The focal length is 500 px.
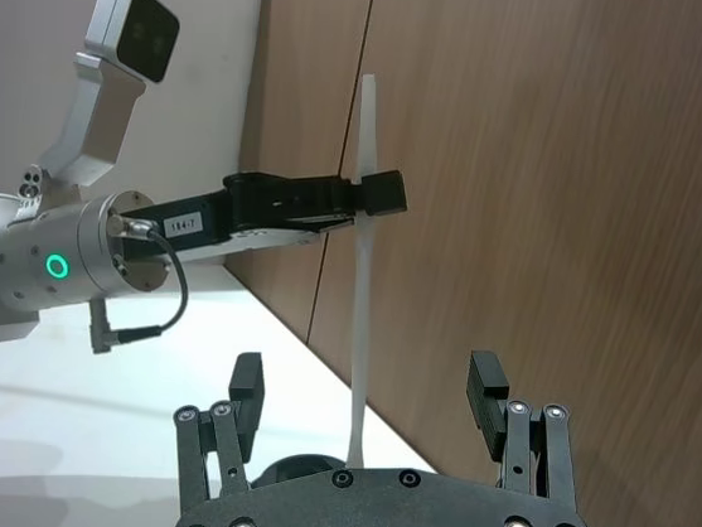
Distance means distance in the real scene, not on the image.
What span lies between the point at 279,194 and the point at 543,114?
10.43 inches

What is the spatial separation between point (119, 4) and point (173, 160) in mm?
639

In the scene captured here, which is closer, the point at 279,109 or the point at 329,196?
the point at 329,196

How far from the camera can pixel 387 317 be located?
54.5cm

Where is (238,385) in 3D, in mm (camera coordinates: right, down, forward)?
(-35, 38, 155)

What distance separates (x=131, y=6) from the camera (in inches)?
9.71

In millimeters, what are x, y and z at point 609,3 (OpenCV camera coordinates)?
(178, -180, 344)

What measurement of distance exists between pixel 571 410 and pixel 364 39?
0.46 m

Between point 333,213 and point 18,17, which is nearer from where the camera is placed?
point 333,213

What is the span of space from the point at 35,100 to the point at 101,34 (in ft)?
1.94

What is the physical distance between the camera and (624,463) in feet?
1.09

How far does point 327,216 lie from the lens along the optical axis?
0.23m

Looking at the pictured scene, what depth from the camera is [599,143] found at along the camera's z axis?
1.145ft

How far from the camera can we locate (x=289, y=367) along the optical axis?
2.013ft

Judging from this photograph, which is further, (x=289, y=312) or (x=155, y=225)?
(x=289, y=312)

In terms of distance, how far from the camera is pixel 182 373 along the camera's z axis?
1.810 ft

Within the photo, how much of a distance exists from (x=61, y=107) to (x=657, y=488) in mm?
848

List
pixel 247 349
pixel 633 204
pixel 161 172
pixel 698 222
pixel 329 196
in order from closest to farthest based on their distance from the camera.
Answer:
1. pixel 329 196
2. pixel 698 222
3. pixel 633 204
4. pixel 247 349
5. pixel 161 172

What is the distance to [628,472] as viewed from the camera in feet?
1.08

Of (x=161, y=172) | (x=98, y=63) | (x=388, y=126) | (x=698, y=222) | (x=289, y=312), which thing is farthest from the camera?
(x=161, y=172)

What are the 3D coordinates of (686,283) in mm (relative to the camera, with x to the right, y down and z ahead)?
(202, 12, 303)

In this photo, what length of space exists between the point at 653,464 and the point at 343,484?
0.954ft

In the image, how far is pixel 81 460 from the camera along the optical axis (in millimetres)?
397
